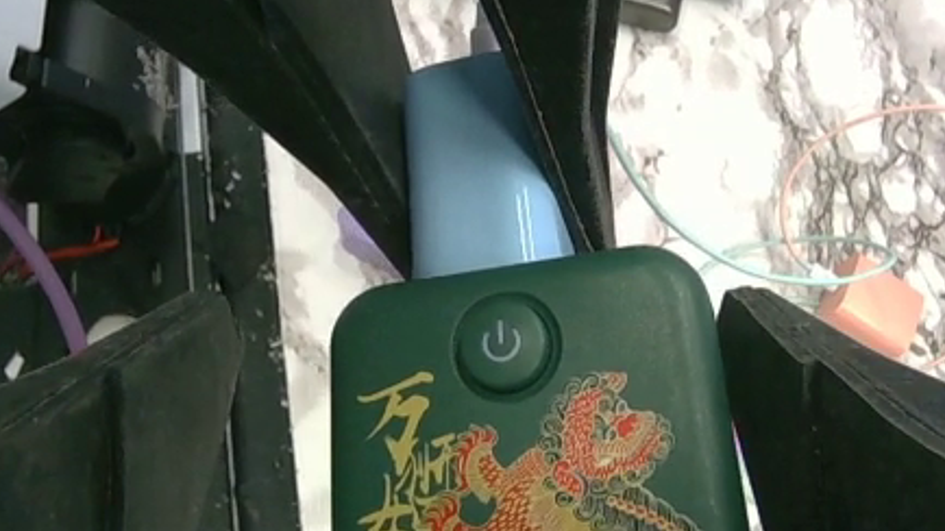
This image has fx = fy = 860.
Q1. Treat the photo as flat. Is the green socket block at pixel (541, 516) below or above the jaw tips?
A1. Below.

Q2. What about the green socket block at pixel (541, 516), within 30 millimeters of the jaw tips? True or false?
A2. False.

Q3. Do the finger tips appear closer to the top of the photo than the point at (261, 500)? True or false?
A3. True.

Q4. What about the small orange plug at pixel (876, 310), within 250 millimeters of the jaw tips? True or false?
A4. False.

